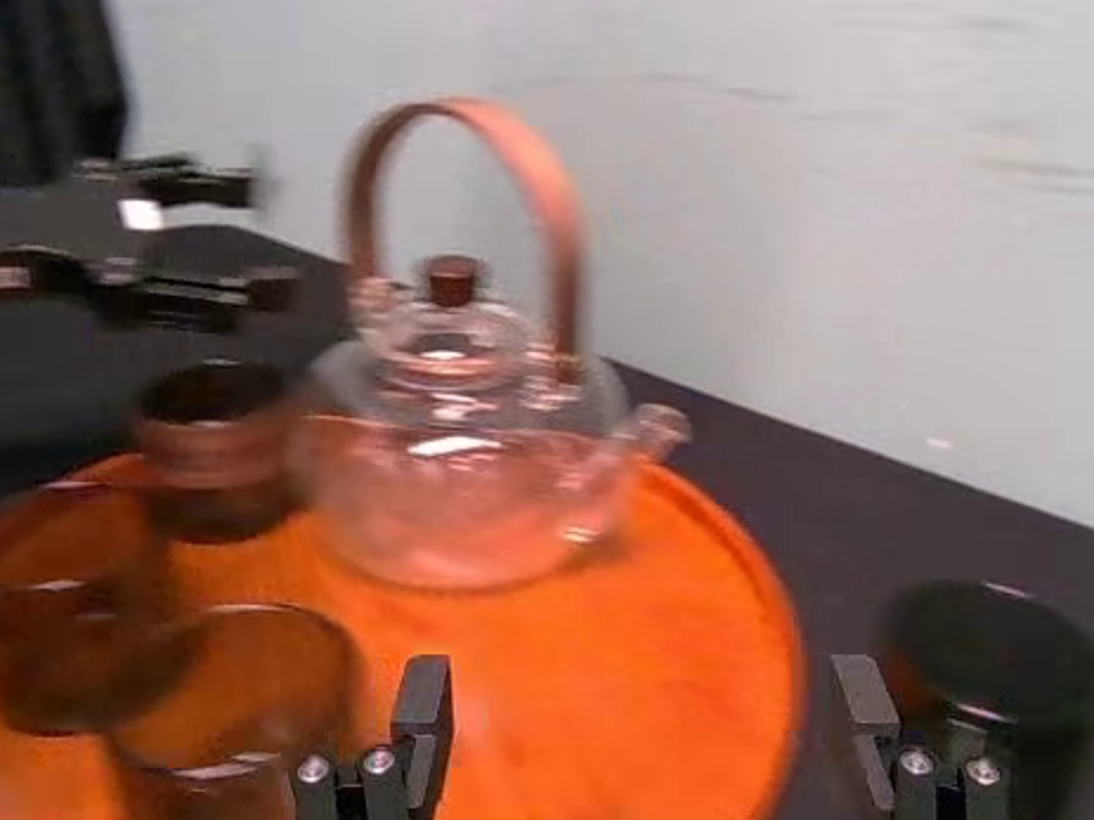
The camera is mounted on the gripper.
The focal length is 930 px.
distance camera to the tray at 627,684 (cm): 33.1
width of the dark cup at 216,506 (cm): 5.7
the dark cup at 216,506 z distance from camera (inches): 15.5
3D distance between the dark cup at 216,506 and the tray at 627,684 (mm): 192
